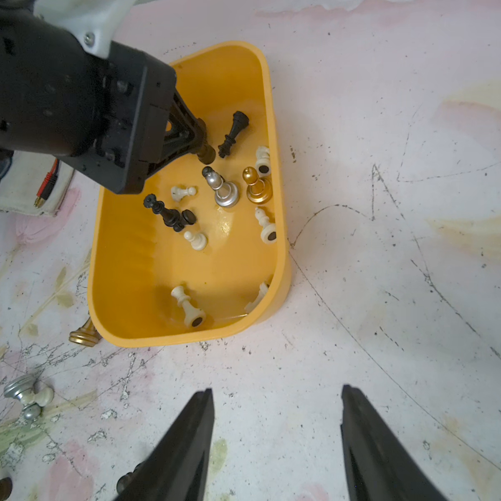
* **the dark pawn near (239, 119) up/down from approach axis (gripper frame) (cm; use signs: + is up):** 6.6
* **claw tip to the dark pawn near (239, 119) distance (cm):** 26.2
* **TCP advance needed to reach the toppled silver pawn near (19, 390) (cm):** 12.1
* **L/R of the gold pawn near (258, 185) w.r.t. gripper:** left
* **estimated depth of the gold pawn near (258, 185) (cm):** 25.8
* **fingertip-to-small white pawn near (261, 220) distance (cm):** 17.5
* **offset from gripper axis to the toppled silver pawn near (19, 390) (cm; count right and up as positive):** -24.9, -15.4
